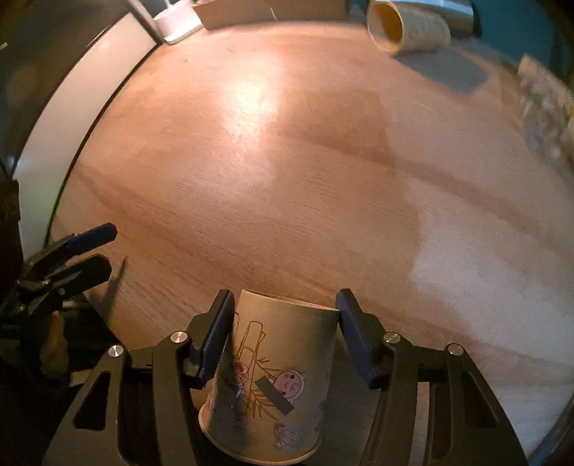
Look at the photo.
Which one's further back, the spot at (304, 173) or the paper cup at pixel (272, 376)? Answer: The spot at (304, 173)
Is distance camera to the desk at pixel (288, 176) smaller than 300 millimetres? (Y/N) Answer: Y
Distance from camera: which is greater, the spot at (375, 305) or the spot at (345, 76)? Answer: The spot at (345, 76)
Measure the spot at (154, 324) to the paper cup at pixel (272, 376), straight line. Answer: 138 millimetres
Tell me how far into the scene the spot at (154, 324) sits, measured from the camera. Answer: 163 millimetres
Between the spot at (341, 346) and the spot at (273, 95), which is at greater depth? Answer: The spot at (273, 95)
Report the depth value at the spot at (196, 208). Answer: 179 millimetres
